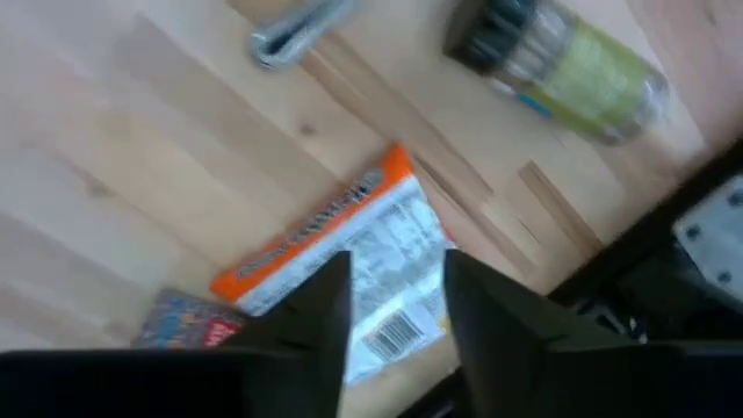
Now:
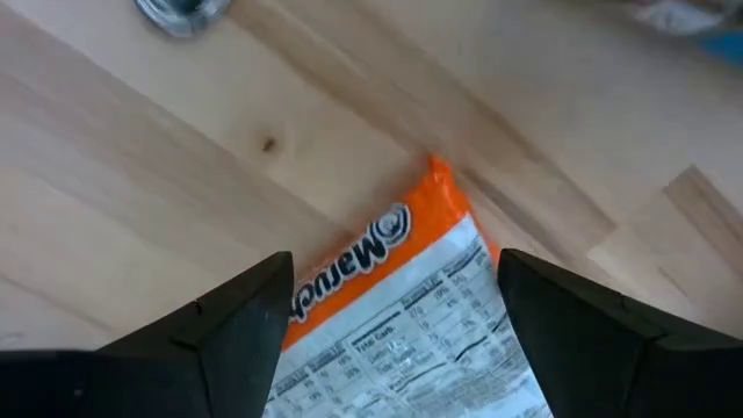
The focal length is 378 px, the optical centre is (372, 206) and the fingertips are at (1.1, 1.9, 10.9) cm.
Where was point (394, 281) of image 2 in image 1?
[372, 206]
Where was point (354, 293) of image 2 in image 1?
[349, 213]
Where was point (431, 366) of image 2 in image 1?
[390, 254]
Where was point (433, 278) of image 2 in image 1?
[394, 205]
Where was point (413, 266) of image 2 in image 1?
[384, 199]
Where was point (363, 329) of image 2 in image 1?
[353, 232]
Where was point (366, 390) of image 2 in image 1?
[354, 269]
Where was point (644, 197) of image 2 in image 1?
[508, 176]
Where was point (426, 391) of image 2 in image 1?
[387, 271]
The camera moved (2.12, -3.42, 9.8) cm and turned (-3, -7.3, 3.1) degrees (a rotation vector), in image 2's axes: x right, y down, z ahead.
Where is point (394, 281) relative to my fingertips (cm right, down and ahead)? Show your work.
Match in image 1: (372, 206)
Lens distortion: small
Without the rotation = (372, 206) rotated by (3, 7.3, -3.1) degrees = (420, 185)
Parallax in y = 185 - 281 = -96 px
Pixels from centre = 185 - 206 = -21 px
Depth = (focal length * move down - pixels from centre * move ahead) / parallax = (378 * (-3.42) - (-21) * 9.8) / (-96) = (-1292.76 - (-205.8)) / (-96) = -1086.96 / (-96) = 11.3 cm
Right of the camera = (x - centre x) * depth / focal length = (394 - 372) * 11.3 / 378 = 0.7 cm
Down from the camera = (y - centre y) * depth / focal length = (281 - 206) * 11.3 / 378 = 2.2 cm
Offset = (right, down, depth) - fingertips = (0.7, 2.2, 11.3) - (1.1, 1.9, 10.9) = (-0.4, 0.3, 0.4) cm
Between the fingers? yes
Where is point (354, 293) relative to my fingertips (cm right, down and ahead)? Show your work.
Match in image 1: (349, 213)
Lens distortion: small
Without the rotation = (349, 213) rotated by (3, 7.3, -3.1) degrees = (397, 193)
Parallax in y = 193 - 293 = -100 px
Pixels from centre = 193 - 206 = -13 px
Depth = (focal length * move down - pixels from centre * move ahead) / parallax = (378 * (-3.42) - (-13) * 9.8) / (-100) = (-1292.76 - (-127.4)) / (-100) = -1165.36 / (-100) = 11.7 cm
Right of the camera = (x - centre x) * depth / focal length = (354 - 372) * 11.7 / 378 = -0.6 cm
Down from the camera = (y - centre y) * depth / focal length = (293 - 206) * 11.7 / 378 = 2.7 cm
Offset = (right, down, depth) - fingertips = (-0.6, 2.7, 11.7) - (1.1, 1.9, 10.9) = (-1.7, 0.8, 0.8) cm
Between the fingers? yes
